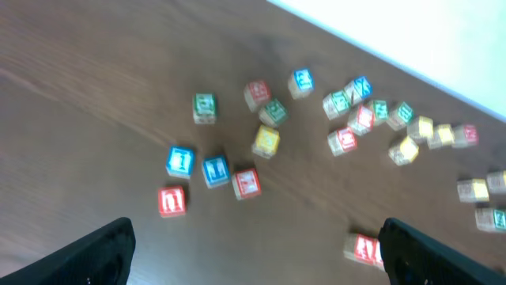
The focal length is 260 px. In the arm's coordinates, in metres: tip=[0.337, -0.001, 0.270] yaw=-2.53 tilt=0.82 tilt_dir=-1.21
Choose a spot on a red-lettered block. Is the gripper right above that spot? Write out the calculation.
Red-lettered block: pixel (245, 179)
Going straight down, the gripper lands at: (200, 229)
Error right in the picture ≈ 0.053 m
Error up in the picture ≈ 0.068 m
Picture right, in the arm's axes = (cos(yaw), sin(yaw)) = (cos(-2.53), sin(-2.53)) = (-0.819, -0.574)
Picture up, in the arm's axes = (-sin(yaw), cos(yaw)) = (0.574, -0.819)
Move = error right × picture right + error up × picture up = 0.053 × (-0.819, -0.574) + 0.068 × (0.574, -0.819) = (-0.004, -0.086) m
Goal = tip + move = (0.337, -0.001) + (-0.004, -0.086) = (0.333, -0.087) m
Distance to move = √((-0.004)² + (-0.086)²) = 0.086 m
Lined up (within 0.02 m)? 0.086 ≥ 0.02, so no
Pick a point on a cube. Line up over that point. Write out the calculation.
Cube: pixel (182, 154)
Going straight down, the gripper lands at: (200, 229)
Error right in the picture ≈ -0.033 m
Error up in the picture ≈ 0.095 m
Picture right, in the arm's axes = (cos(yaw), sin(yaw)) = (cos(-2.53), sin(-2.53)) = (-0.819, -0.574)
Picture up, in the arm's axes = (-sin(yaw), cos(yaw)) = (0.574, -0.819)
Move = error right × picture right + error up × picture up = -0.033 × (-0.819, -0.574) + 0.095 × (0.574, -0.819) = (0.082, -0.059) m
Goal = tip + move = (0.337, -0.001) + (0.082, -0.059) = (0.419, -0.060) m
Distance to move = √(0.082² + (-0.059)²) = 0.101 m
Lined up to begin with (within 0.02 m)? 0.101 ≥ 0.02, so no
